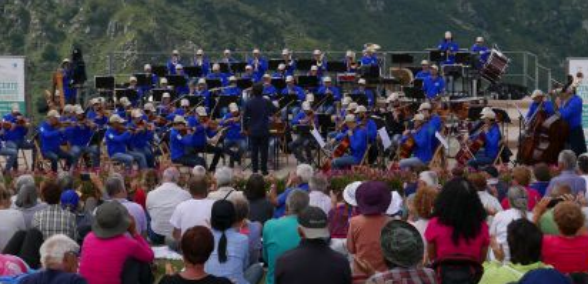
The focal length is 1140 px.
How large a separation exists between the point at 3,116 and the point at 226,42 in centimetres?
5366

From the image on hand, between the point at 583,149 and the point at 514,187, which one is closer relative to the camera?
the point at 514,187

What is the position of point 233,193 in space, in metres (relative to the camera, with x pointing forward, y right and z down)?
(10.51, -0.56, 0.47)

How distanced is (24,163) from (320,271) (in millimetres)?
14301

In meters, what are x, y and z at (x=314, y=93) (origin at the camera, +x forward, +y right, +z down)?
(21.56, 0.39, -0.92)

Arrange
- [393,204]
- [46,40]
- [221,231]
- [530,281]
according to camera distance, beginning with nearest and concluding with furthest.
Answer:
[530,281] < [221,231] < [393,204] < [46,40]

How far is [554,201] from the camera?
9.69 m

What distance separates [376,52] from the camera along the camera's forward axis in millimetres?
24547

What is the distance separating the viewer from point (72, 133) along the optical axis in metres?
19.0

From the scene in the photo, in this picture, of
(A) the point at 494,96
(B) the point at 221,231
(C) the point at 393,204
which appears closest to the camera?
(B) the point at 221,231

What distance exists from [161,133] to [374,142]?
4.19m

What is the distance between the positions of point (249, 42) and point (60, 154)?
58.8 m

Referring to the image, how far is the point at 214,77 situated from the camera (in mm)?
23142

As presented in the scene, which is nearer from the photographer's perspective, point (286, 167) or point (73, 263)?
point (73, 263)

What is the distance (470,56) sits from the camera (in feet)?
78.9

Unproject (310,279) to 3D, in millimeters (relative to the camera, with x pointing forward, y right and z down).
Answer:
(7249, 105, 872)

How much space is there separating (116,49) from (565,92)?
52.6 metres

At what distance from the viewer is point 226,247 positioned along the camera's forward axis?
8624 mm

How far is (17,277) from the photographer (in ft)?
29.0

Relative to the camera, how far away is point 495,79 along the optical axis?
942 inches

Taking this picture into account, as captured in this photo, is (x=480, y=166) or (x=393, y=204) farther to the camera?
(x=480, y=166)

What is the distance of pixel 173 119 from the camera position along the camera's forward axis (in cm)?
1953

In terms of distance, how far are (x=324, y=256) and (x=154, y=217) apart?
4.89 m
